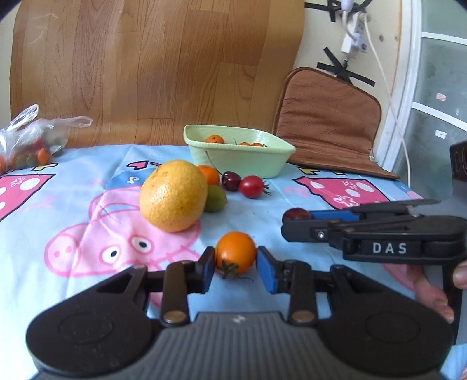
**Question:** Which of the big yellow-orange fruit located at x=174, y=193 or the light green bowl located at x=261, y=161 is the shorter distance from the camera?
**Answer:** big yellow-orange fruit

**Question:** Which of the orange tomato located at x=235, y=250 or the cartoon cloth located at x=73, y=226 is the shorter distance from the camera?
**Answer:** orange tomato

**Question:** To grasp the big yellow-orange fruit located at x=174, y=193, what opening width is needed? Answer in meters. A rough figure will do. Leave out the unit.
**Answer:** 0.07

